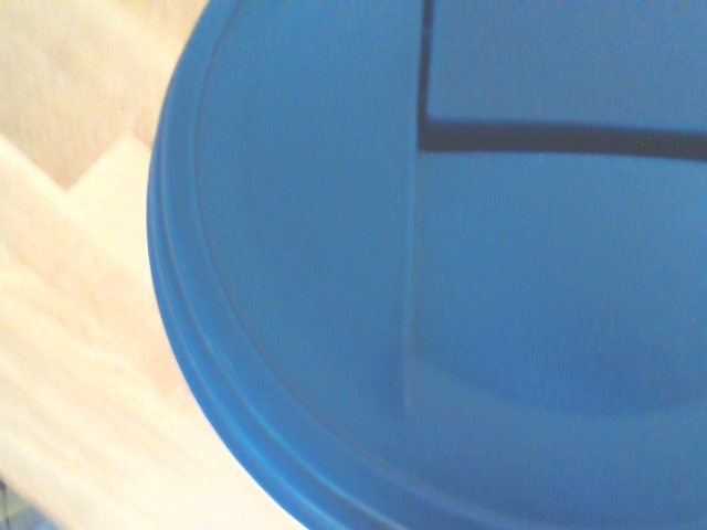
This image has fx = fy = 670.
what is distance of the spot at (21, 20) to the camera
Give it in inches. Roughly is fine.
15in
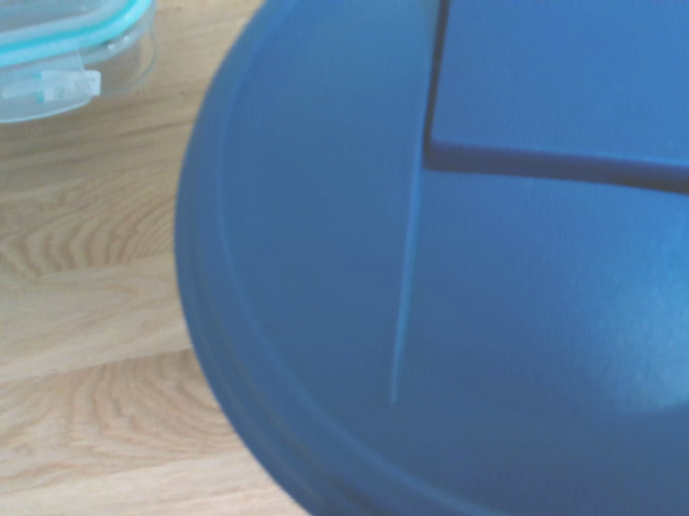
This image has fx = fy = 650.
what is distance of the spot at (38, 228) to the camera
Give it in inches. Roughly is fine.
13in
